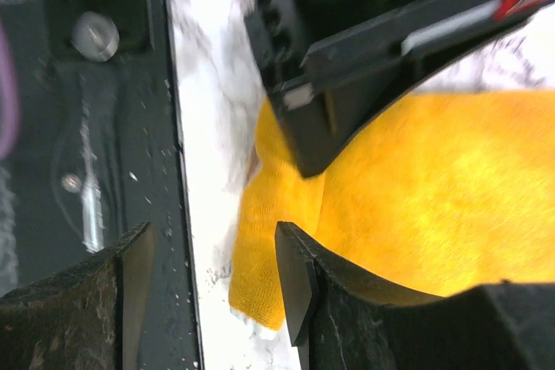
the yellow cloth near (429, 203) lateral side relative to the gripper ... Right
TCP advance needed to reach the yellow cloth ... 36 mm
